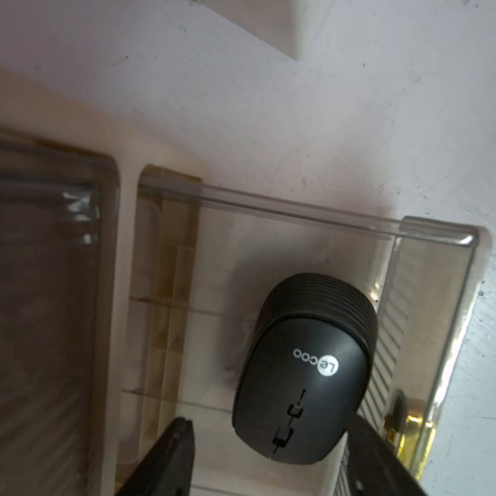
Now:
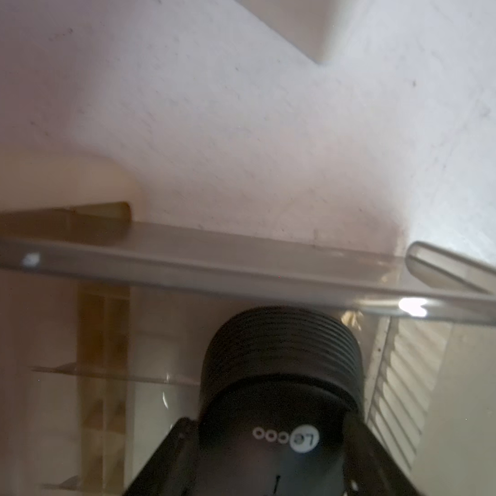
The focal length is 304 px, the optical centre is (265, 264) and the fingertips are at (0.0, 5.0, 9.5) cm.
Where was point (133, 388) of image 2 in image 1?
[190, 321]
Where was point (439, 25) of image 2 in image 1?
[376, 23]
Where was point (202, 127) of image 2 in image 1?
[218, 112]
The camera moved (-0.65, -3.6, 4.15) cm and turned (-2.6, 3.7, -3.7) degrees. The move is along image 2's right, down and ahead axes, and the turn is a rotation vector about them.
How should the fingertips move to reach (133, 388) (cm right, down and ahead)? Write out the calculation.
Same point in image 1: (190, 321)
Lens distortion: small
With the camera's turn undone = (190, 321) rotated by (2.6, -3.7, 3.7) degrees = (166, 302)
Parallax in y = 302 - 388 = -86 px
Pixels from centre = 302 - 264 = 38 px
Depth = (focal length * move down - pixels from centre * move ahead) / parallax = (304 * (-3.6) - 38 * 4.15) / (-86) = (-1094.4 - 157.7) / (-86) = -1252.1 / (-86) = 14.6 cm
Right of the camera ≈ -6.3 cm
Down from the camera ≈ 5.5 cm
From the fingertips = (right, down, depth) - fingertips = (-6.3, 5.5, 14.6) - (0.0, 5.0, 9.5) = (-6.3, 0.5, 5.1) cm
Is that point where the fingertips would close? no
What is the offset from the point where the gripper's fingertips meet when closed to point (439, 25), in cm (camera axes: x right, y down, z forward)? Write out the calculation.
Same point in image 1: (376, 23)
Lens distortion: small
With the camera's turn undone = (376, 23) rotated by (2.6, -3.7, 3.7) degrees = (374, 13)
Parallax in x = 374 - 439 = -65 px
Pixels from centre = 374 - 265 = 109 px
Depth = (focal length * move right - pixels from centre * move ahead) / parallax = (304 * (-0.65) - 109 * 4.15) / (-65) = (-197.6 - 452.35) / (-65) = -649.95 / (-65) = 10.0 cm
Right of the camera ≈ 5.7 cm
Down from the camera ≈ -7.4 cm
From the fingertips = (right, down, depth) - fingertips = (5.7, -7.4, 10.0) - (0.0, 5.0, 9.5) = (5.7, -12.4, 0.5) cm
Is that point where the fingertips would close? no
